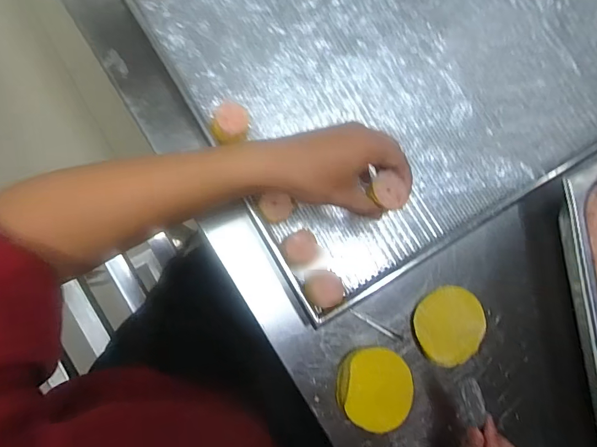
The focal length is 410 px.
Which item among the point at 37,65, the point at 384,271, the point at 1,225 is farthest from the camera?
the point at 37,65

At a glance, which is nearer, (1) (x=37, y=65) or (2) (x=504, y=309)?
(2) (x=504, y=309)

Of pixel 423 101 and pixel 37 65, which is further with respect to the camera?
pixel 37 65

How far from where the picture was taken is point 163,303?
45.8 centimetres

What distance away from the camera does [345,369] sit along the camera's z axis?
0.43 meters

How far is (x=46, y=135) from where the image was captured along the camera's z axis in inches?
64.22

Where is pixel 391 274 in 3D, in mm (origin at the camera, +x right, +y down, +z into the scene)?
(101, 57, 449)

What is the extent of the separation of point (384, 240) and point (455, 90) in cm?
19.3

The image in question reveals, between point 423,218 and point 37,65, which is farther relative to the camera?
point 37,65

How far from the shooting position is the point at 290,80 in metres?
0.46

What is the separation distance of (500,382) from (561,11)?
44.8 cm

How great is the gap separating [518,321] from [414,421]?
0.549 feet

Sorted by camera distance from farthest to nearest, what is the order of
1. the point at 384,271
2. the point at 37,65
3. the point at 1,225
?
the point at 37,65 → the point at 384,271 → the point at 1,225

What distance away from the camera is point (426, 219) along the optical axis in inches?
18.07

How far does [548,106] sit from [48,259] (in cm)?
54.1

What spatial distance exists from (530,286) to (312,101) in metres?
0.33

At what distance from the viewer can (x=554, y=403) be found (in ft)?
1.56

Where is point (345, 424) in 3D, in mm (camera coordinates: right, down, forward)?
(51, 216, 439)

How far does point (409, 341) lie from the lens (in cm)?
45.3

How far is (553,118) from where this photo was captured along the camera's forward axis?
0.49 m

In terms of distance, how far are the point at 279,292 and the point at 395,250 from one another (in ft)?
0.45

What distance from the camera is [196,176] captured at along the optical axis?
340mm

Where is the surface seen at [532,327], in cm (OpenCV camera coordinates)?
(27.1, 12.1, 47.6)
